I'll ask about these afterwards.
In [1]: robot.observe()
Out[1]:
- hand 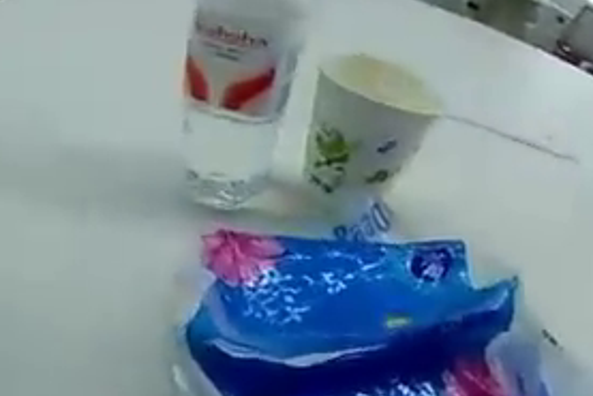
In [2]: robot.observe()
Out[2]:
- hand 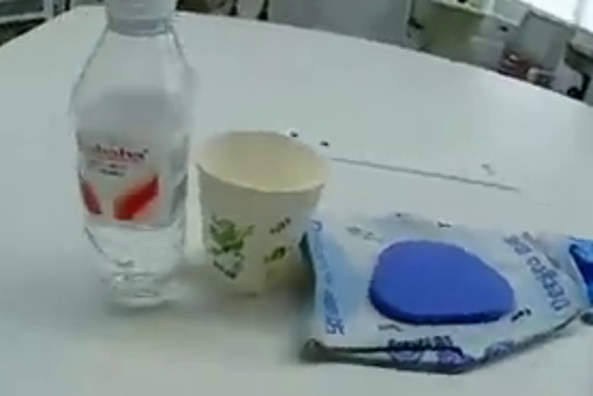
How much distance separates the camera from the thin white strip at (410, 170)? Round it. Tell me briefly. From the viewpoint of this photo, the thin white strip at (410, 170) is 0.45 m away.
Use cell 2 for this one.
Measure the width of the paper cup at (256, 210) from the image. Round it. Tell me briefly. The paper cup at (256, 210) is roughly 0.06 m across.
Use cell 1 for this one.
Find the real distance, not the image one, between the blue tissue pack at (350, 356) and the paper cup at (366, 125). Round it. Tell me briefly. From the blue tissue pack at (350, 356) to the paper cup at (366, 125) it is 0.12 m.
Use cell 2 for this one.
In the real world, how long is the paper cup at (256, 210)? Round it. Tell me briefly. The span of the paper cup at (256, 210) along its longest direction is 0.10 m.
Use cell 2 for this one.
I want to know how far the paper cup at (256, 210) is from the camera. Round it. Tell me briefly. From the lens, the paper cup at (256, 210) is about 0.23 m away.
